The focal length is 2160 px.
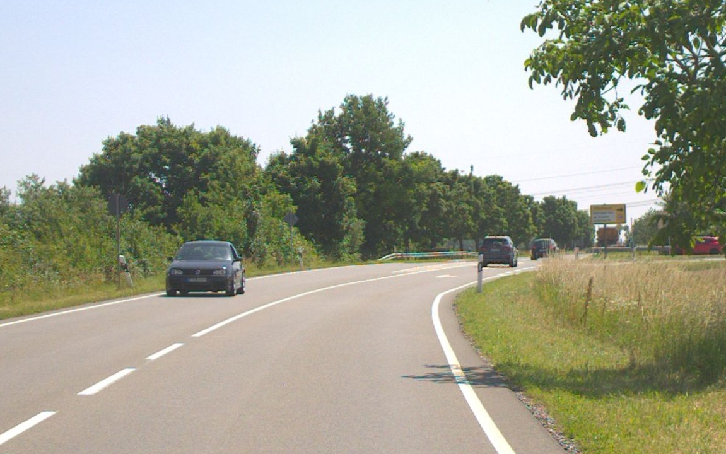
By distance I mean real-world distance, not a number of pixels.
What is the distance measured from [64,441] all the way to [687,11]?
35.1 ft

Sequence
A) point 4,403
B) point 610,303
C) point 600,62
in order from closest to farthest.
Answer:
point 4,403 → point 600,62 → point 610,303

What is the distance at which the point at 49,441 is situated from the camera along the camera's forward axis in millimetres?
15662

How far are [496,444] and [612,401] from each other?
4734mm

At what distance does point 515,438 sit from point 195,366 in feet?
29.2

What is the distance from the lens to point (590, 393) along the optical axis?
67.9 feet

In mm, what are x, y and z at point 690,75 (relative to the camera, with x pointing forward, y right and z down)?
(23593, 3574, -1638)

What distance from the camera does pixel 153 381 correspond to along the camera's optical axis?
22.0 meters

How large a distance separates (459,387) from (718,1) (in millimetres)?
4994

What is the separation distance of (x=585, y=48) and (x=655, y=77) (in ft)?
5.76

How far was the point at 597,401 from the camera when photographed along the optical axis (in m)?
20.3

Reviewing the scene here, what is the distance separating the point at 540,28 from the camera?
24879 millimetres

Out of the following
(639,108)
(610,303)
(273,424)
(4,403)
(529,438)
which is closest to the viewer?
(529,438)

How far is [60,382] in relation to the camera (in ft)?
72.0

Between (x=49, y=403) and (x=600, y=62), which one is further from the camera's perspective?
(x=600, y=62)

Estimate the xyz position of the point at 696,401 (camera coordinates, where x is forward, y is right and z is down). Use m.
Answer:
(19.94, 3.08, 1.61)

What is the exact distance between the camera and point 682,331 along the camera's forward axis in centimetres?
2679

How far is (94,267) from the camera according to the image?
62.5 metres

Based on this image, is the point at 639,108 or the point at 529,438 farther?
the point at 639,108

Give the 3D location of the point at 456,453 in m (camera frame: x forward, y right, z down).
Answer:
(15.03, 0.65, 1.57)

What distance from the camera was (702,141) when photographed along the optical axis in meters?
23.4

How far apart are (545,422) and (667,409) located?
195 cm

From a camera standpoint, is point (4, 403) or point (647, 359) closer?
point (4, 403)
